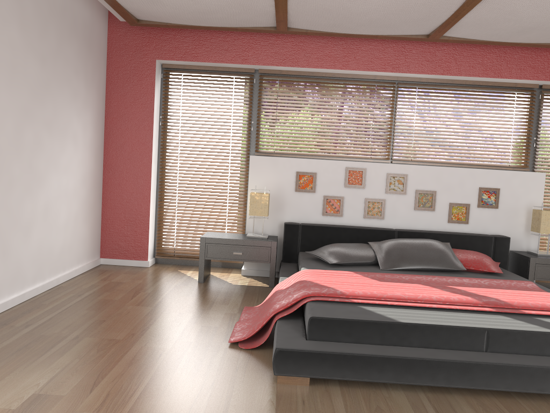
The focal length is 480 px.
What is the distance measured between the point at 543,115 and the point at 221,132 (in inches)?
131

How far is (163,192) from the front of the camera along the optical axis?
16.5 ft

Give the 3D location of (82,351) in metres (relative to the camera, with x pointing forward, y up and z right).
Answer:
(2.62, -0.80, -1.06)

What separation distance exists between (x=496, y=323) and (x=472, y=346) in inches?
8.5

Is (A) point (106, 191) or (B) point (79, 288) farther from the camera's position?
(A) point (106, 191)

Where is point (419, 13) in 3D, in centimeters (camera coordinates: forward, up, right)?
(368, 149, 112)

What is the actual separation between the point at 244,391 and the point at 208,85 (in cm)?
353

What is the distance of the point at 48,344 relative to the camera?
2.70 m

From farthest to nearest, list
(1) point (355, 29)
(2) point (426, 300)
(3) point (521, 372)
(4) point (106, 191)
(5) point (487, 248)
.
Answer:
(4) point (106, 191) → (5) point (487, 248) → (1) point (355, 29) → (2) point (426, 300) → (3) point (521, 372)

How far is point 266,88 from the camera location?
197 inches

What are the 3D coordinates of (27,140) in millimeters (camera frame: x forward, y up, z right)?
(3421, 473, -1780)

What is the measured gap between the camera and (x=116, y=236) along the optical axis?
16.1 ft

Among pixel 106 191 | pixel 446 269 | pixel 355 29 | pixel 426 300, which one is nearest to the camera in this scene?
pixel 426 300

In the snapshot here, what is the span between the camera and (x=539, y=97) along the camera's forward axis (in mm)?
4903

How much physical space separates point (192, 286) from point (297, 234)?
3.64ft

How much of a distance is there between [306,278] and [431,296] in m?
0.79

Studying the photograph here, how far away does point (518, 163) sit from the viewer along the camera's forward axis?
492 cm

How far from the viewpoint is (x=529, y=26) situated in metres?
3.79

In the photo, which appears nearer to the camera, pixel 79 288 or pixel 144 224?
pixel 79 288

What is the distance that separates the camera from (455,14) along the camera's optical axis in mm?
3740

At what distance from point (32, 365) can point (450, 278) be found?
2.74 m

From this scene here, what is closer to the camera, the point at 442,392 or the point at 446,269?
the point at 442,392

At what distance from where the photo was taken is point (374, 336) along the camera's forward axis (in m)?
2.47
